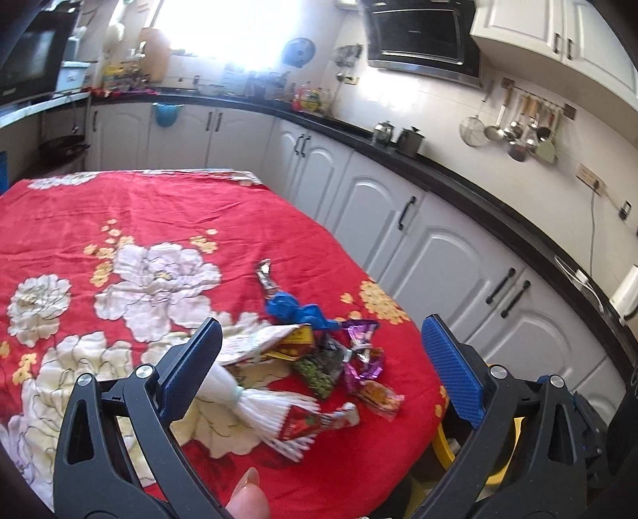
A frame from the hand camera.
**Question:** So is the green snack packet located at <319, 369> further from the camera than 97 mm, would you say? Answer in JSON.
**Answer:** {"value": true}

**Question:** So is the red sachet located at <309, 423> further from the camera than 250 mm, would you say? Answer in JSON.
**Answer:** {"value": false}

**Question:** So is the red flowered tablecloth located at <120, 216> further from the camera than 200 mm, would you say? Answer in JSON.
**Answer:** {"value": true}

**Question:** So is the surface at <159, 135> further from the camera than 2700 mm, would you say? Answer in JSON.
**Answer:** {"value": false}

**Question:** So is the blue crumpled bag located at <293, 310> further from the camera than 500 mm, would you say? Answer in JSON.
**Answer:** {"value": false}

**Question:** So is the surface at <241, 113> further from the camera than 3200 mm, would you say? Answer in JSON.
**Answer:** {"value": false}

